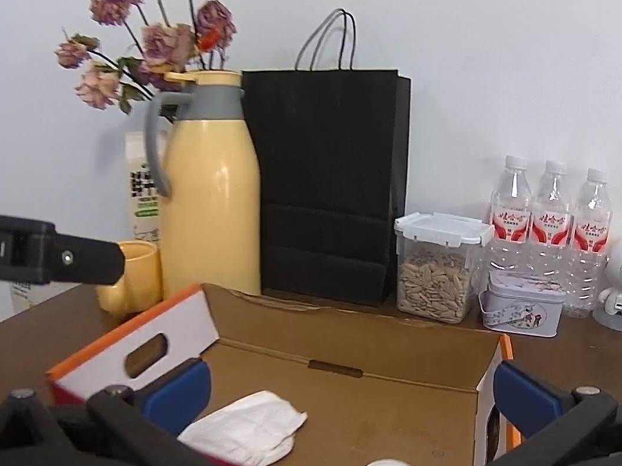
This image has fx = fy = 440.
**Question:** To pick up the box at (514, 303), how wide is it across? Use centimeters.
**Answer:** That'd be about 8 cm.

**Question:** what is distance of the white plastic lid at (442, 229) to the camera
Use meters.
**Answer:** 0.55 m or so.

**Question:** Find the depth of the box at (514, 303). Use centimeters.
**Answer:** It's 54 cm away.

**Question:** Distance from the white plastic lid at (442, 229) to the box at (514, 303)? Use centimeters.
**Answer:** Roughly 14 cm in a straight line.

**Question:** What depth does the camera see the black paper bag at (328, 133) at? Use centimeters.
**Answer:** The depth is 58 cm.

